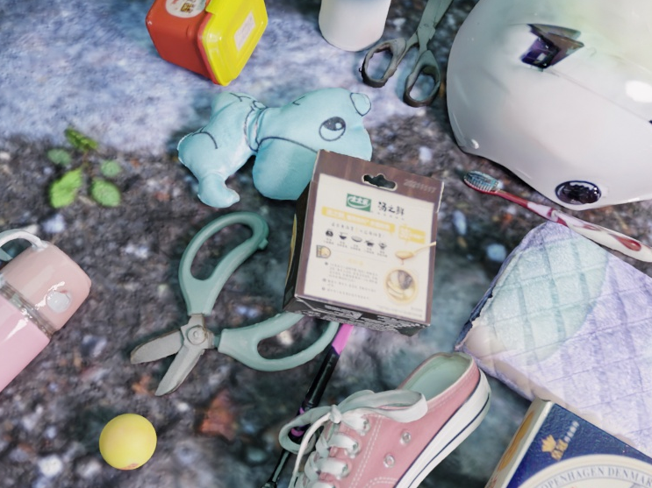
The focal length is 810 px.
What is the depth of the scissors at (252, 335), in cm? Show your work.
Edges: (130, 362), (337, 324)
True span parallel to the image plane ≈ 17.1 cm
Apparent span = √((337 - 130)² + (362 - 324)²) = 210 px
Depth = focal length · true span / apparent span = 810 · 17.1 / 210 = 66.0 cm
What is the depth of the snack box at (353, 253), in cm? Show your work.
Edges: (381, 164), (352, 324)
True span parallel to the image plane ≈ 13.2 cm
Apparent span = √((381 - 352)² + (324 - 164)²) = 163 px
Depth = focal length · true span / apparent span = 810 · 13.2 / 163 = 65.6 cm
